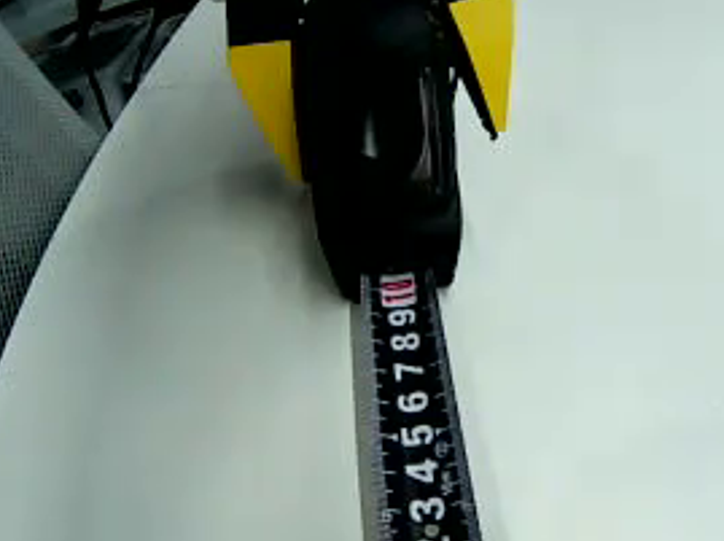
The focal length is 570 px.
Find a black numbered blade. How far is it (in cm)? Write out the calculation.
Pixel: (431, 526)
Edge pixels: (375, 465), (463, 455)
Size in pixels = √((463 - 375)² + (465 - 455)²) = 89 px
True size ≈ 2.1 cm
Depth = focal length × true size / size in pixels = 570 × 2.1 / 89 = 13.4 cm
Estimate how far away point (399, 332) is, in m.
0.162
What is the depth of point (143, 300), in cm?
19.2
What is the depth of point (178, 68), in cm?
33.1
